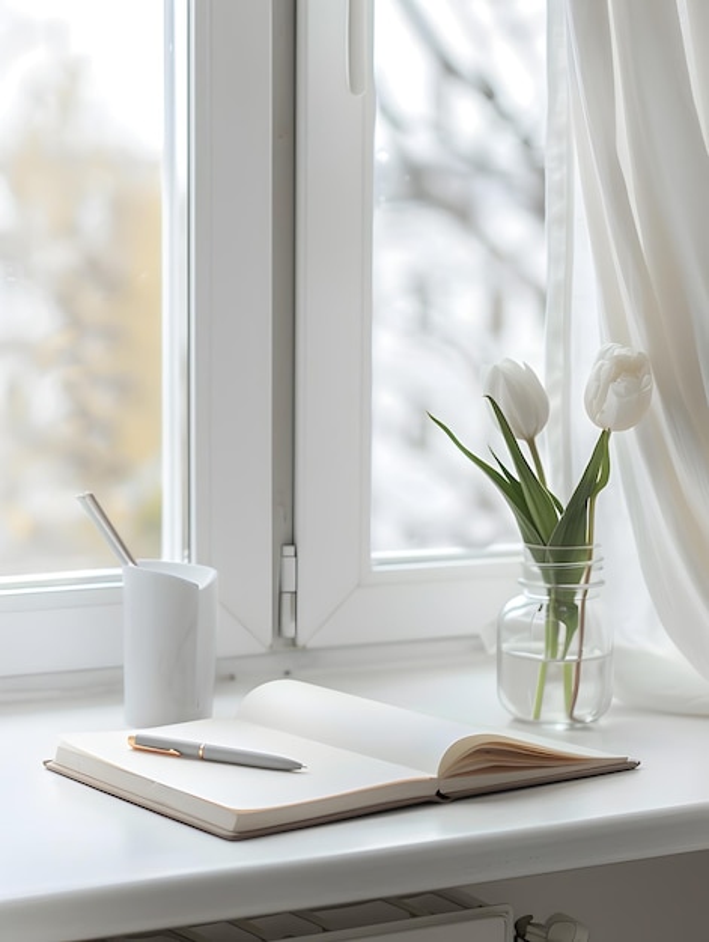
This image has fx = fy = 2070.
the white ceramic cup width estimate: 0.07 m
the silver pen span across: 0.01 m
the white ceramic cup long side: 0.12 m
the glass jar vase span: 0.13 m
